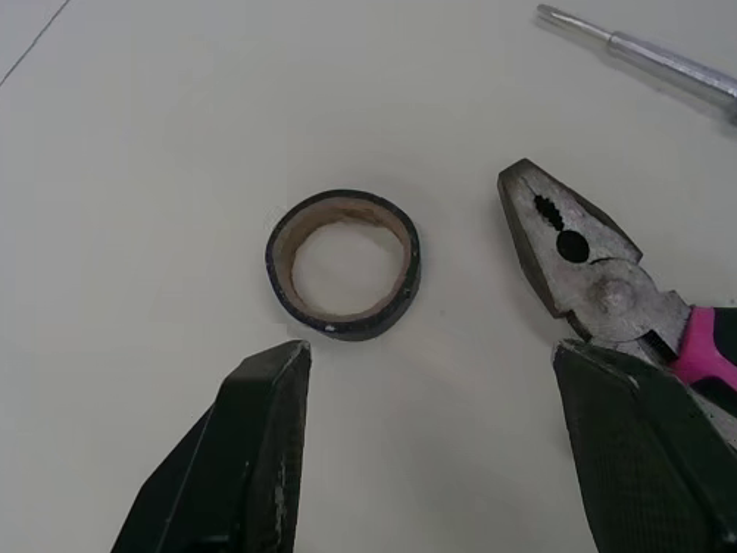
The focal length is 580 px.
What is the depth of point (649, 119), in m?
0.16
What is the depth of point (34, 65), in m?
0.21
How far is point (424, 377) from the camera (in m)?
0.15
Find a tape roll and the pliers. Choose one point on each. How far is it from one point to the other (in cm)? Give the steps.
Tape roll: at (337, 205), depth ≈ 16.4 cm
Pliers: at (578, 259), depth ≈ 14.7 cm
Offset across the image ≈ 6.5 cm
Depth offset = 16.4 − 14.7 = 1.7 cm
Distance = √(offset across the image² + depth offset²) = √(6.5² + 1.7²) = 6.7 cm
